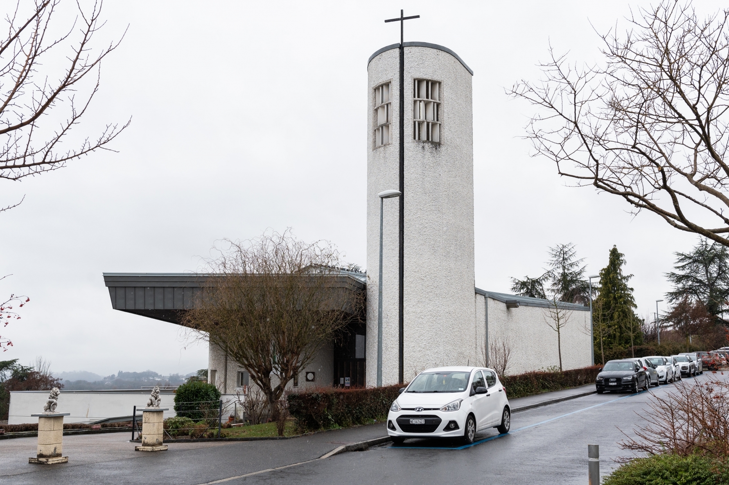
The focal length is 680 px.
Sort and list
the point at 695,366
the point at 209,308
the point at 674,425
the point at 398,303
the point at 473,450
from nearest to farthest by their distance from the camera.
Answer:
the point at 674,425, the point at 473,450, the point at 209,308, the point at 398,303, the point at 695,366

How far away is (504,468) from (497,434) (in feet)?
17.5

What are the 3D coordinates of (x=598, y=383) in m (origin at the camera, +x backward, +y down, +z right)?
(-31.37, 6.53, 10.86)

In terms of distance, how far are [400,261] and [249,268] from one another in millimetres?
6402

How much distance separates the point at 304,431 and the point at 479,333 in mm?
14308

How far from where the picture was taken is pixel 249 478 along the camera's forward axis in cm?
1131

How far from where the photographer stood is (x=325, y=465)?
1262 cm

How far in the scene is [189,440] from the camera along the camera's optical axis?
18091mm

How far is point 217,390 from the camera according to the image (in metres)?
22.2

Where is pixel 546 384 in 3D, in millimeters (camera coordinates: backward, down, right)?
(-32491, 6821, 8757)

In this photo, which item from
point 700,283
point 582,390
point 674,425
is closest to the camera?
point 674,425

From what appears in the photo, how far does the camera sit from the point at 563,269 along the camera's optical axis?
7695cm

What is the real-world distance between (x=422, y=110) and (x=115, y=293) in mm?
14504

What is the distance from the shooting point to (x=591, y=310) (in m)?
41.2

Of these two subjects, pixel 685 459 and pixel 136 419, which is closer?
pixel 685 459

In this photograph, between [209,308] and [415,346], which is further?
[415,346]

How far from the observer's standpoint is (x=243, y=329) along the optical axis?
1950 cm

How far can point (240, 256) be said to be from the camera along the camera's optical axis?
68.6 ft

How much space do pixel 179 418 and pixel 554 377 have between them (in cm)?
2024

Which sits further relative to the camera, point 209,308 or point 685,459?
point 209,308

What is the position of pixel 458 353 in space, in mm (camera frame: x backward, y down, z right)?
(-27493, 4511, 3841)

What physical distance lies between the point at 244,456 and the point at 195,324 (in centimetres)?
749

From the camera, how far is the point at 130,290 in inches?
1074
